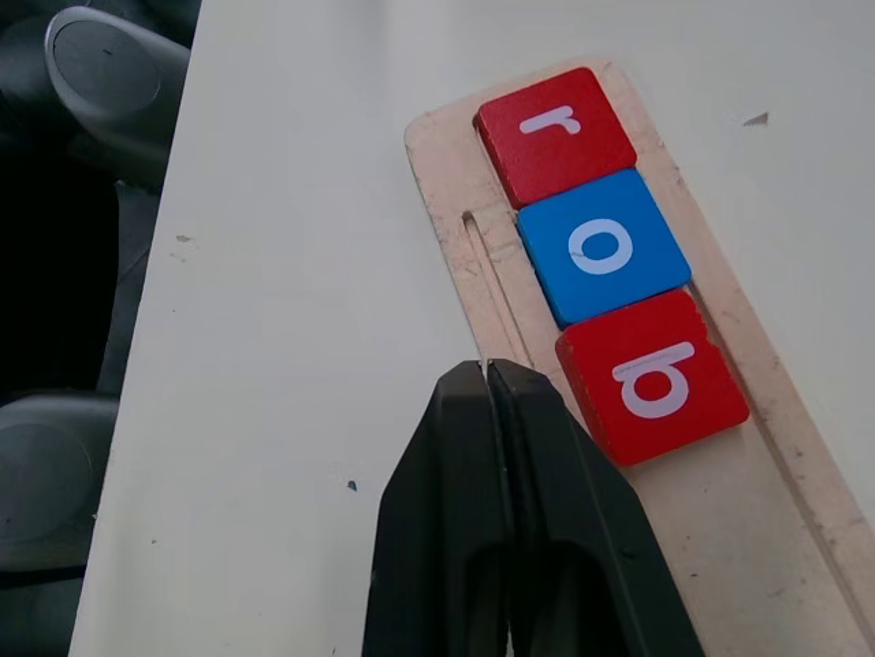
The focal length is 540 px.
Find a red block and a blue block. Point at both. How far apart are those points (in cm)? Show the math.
Red block: at (654, 389), depth ~ 10.6 cm
Blue block: at (603, 249), depth ~ 11.9 cm
Gap across the image ~ 3.0 cm
Depth gap = 11.9 - 10.6 = 1.3 cm
Straight-line distance = sqrt(gap across the image**2 + depth gap**2) = sqrt(3.0**2 + 1.3**2) = 3.3 cm
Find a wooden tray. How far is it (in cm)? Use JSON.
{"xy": [767, 539], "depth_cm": 10.2}
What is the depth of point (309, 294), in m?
0.14
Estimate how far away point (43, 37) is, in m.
0.30
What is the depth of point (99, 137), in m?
0.32
